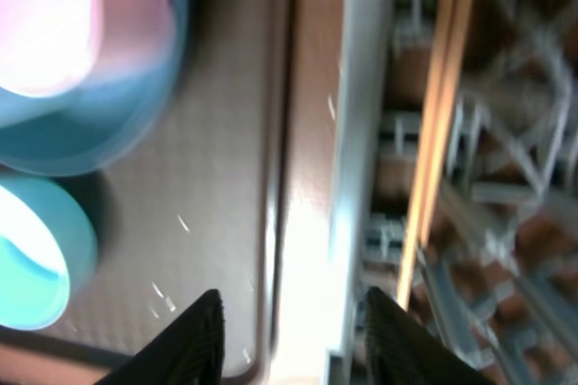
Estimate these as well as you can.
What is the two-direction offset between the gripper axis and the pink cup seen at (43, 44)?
0.101 m to the left / 0.067 m up.
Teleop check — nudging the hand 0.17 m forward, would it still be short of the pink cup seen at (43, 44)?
No.
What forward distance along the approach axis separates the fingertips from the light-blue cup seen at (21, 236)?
Approx. 0.178 m.
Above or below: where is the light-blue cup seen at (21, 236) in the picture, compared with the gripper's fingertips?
Above.
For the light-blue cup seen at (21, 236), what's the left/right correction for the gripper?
0.227 m to the left.
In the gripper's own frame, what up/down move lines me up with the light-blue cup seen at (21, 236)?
0.087 m down.
